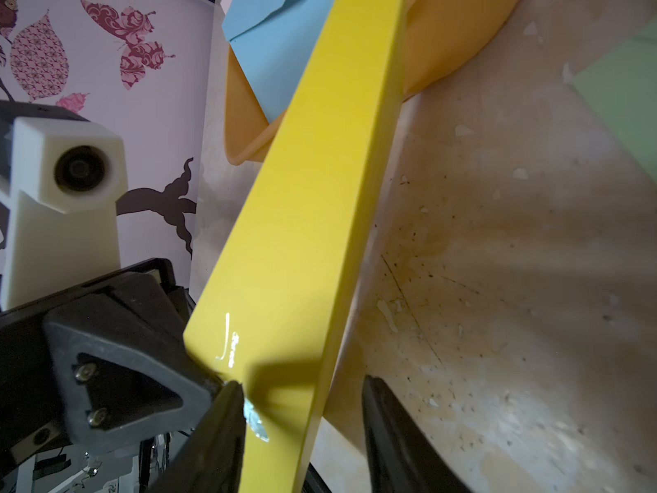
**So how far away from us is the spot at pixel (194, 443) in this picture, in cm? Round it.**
7

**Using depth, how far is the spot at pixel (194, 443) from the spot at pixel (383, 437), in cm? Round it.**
5

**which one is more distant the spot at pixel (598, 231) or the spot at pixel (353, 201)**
spot at pixel (598, 231)

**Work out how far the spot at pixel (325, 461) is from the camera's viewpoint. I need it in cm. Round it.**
22

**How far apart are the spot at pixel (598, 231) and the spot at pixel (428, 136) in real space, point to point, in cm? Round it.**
9

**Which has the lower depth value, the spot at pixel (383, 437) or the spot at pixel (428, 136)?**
spot at pixel (383, 437)

